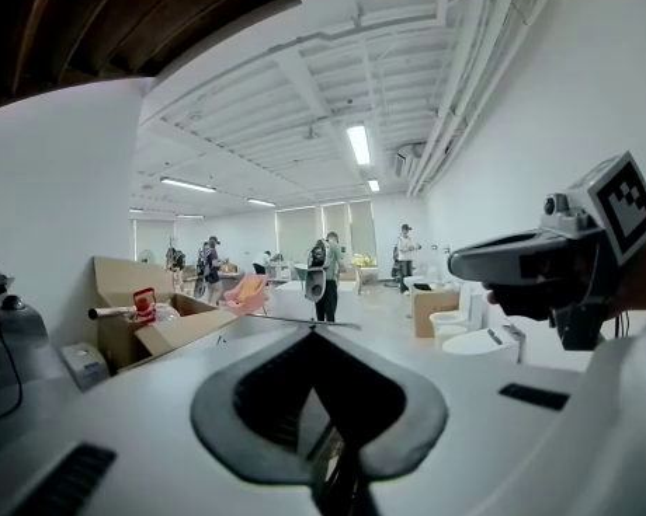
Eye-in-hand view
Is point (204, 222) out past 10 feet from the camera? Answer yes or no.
yes
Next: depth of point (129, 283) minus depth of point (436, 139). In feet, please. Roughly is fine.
-3
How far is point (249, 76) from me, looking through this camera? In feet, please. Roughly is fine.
4
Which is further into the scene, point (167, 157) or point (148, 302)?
point (167, 157)
